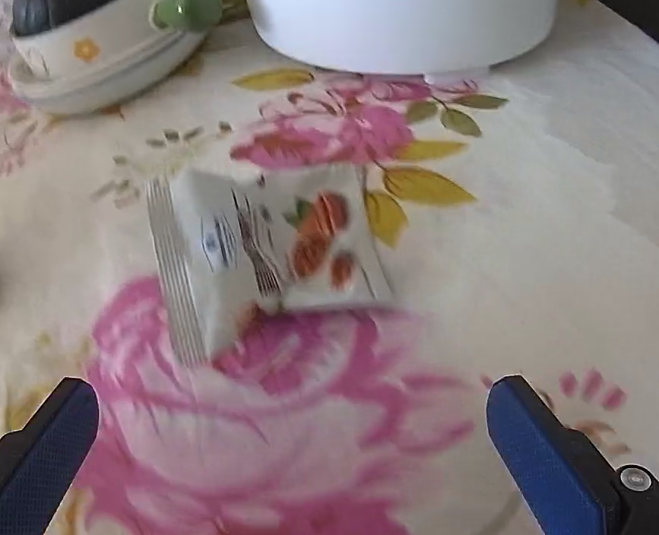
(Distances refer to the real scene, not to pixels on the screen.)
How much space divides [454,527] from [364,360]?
0.069m

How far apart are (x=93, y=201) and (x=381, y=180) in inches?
6.36

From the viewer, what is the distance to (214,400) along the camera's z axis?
6.62 inches

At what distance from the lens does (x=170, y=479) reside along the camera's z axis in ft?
0.499

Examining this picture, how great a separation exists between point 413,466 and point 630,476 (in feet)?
0.277

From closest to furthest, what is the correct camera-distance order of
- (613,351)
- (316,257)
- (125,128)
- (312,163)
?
(613,351), (316,257), (312,163), (125,128)

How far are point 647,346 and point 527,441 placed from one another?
0.324 feet

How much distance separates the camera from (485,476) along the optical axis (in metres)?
0.138

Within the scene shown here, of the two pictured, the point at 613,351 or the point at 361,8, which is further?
the point at 361,8

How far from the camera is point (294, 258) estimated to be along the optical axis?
0.193 metres

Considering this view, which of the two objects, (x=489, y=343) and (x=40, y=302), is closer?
(x=489, y=343)

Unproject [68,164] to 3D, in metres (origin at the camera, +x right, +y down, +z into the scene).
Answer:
(-0.170, -0.067, 0.267)

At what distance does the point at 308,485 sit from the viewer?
0.146 metres

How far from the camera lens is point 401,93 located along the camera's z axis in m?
0.250

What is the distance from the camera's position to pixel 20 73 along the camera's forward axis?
0.273 meters

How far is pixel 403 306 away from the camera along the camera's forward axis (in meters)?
0.179

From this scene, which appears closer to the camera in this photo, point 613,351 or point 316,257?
point 613,351

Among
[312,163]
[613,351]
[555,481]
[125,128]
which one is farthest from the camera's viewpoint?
[125,128]

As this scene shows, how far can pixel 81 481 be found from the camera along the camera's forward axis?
156 mm

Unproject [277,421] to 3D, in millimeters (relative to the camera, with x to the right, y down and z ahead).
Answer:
(-18, 55, 161)

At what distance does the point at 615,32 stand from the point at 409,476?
0.323 meters

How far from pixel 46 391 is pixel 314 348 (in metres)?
0.125

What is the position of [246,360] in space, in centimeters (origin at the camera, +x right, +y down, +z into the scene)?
(-3.2, 3.6, 17.6)
